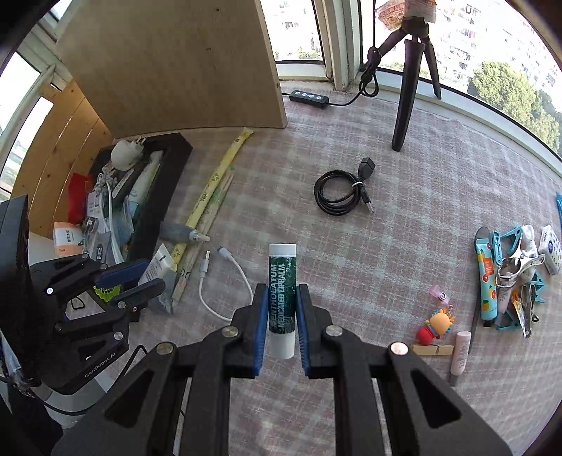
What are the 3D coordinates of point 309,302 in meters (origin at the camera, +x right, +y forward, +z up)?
(0.013, 0.099, -0.033)

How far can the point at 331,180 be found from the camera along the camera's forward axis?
26.7 centimetres

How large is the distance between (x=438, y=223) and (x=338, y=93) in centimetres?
26.5

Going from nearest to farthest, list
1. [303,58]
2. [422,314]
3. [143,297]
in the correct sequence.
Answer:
1. [143,297]
2. [422,314]
3. [303,58]

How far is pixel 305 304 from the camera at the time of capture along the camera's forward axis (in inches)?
3.84

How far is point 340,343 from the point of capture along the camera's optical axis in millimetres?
70

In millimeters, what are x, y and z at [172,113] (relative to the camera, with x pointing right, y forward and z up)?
(-213, 333, 235)

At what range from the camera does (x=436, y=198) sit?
0.227 meters

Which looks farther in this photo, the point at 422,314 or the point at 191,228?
the point at 191,228

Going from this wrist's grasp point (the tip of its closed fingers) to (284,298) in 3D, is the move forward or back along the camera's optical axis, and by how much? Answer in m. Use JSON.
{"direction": "back", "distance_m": 0.018}

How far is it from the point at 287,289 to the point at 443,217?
9.27 inches

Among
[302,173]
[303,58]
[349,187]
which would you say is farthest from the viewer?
[303,58]

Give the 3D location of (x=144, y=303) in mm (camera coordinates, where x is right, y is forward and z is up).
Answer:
(-113, 146, -58)

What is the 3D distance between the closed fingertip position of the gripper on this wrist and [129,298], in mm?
125

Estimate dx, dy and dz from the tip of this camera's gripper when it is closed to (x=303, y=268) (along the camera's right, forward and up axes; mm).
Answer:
(24, 118, -3)

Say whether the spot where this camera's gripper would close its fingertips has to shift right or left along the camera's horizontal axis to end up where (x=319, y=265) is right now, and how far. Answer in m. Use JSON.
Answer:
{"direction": "right", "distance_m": 0.043}

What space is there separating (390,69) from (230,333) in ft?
1.434

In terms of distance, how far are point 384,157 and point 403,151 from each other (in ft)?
0.108

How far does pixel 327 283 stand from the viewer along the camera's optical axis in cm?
23.6

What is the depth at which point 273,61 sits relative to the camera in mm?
212

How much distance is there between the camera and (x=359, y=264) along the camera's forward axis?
233 mm

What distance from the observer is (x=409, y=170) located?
9.67 inches

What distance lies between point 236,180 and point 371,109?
24.2 centimetres

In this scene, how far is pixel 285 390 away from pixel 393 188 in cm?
28.5

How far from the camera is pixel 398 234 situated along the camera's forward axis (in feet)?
0.755

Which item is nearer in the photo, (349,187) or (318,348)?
(318,348)

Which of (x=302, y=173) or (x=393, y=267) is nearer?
(x=393, y=267)
